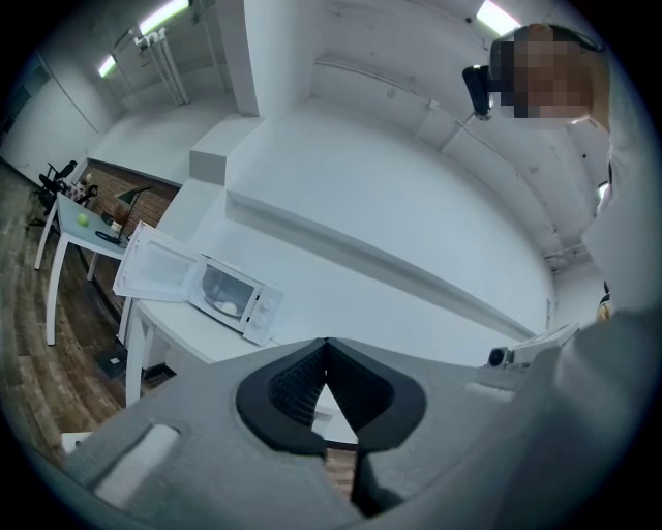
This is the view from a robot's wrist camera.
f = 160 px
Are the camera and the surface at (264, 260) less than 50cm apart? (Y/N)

N

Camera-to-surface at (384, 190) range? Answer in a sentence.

Measured from the camera, the surface at (384, 190) is 113.0cm away.

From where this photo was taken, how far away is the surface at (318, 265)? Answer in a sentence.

The camera depth at the surface at (318, 265) is 106.9cm.

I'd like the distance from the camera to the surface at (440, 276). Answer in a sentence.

The surface at (440, 276) appears at a camera distance of 102.1cm.

